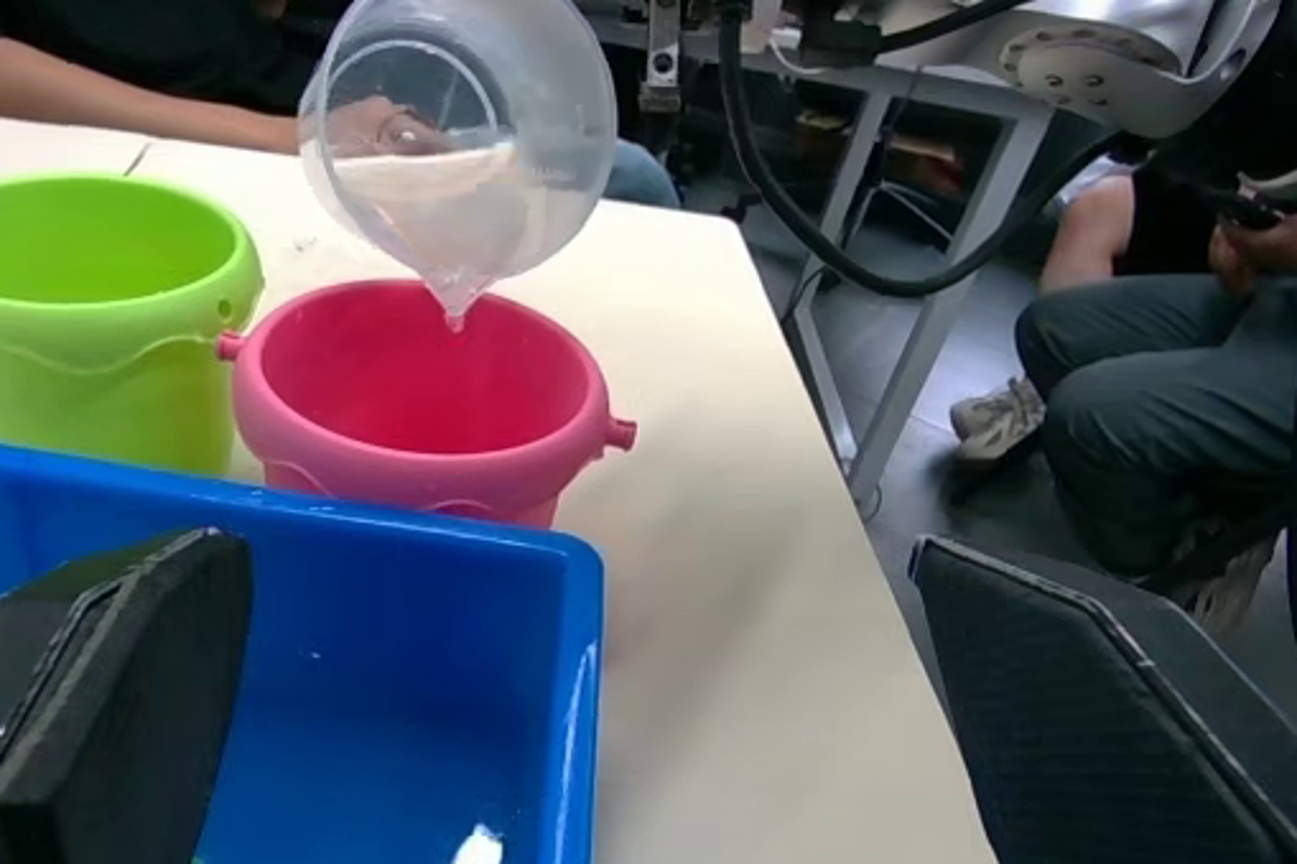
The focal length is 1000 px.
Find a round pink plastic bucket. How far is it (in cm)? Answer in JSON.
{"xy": [368, 401], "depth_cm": 33.5}
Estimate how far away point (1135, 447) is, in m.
1.034
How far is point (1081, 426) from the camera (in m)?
1.071
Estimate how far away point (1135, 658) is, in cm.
6.8
